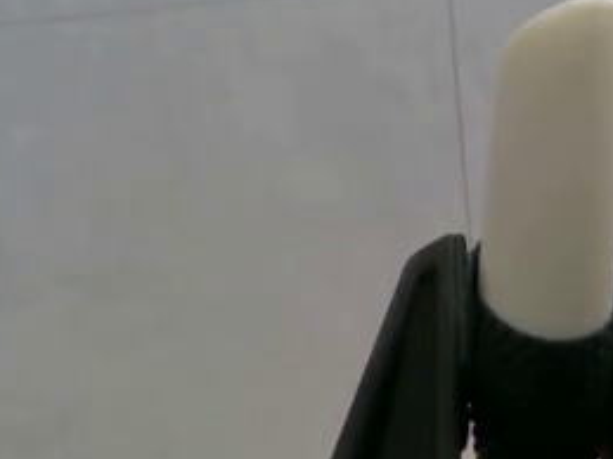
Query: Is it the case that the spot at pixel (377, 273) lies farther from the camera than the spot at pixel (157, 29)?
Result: yes
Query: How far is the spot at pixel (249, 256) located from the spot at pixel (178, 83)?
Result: 114 mm
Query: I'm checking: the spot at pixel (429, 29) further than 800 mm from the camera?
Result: no
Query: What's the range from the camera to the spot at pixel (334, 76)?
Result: 488 mm
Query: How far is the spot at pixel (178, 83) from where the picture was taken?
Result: 463 mm
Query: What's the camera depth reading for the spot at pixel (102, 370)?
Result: 509 mm
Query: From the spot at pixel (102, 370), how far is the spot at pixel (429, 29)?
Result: 294 mm
